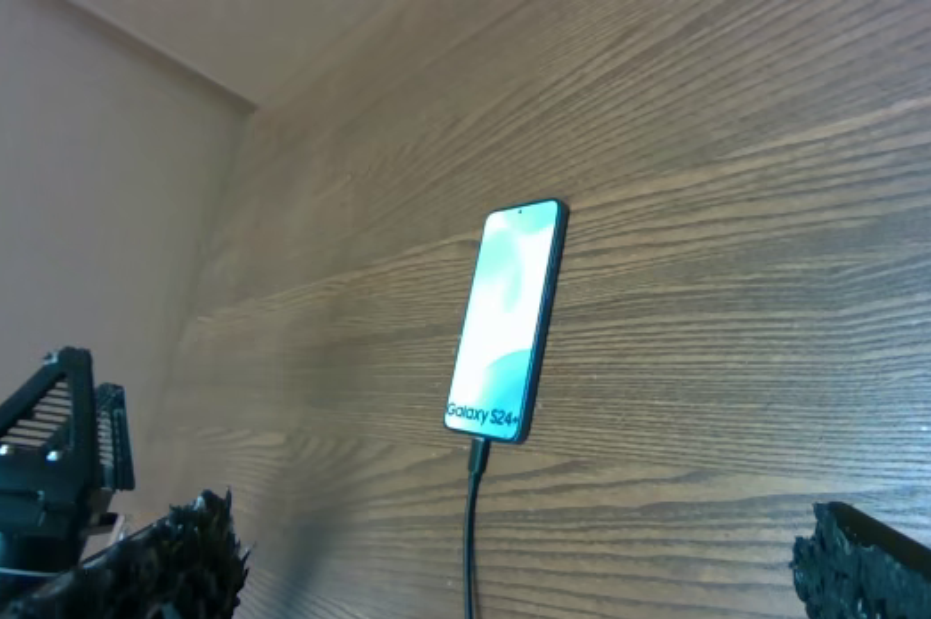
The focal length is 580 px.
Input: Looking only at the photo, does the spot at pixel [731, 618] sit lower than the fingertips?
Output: yes
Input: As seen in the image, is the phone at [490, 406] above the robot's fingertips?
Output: yes
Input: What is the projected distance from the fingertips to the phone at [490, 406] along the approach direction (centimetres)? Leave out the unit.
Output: 23.7
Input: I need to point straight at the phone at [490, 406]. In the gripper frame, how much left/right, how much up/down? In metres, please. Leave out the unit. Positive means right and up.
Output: (-0.029, -0.131)
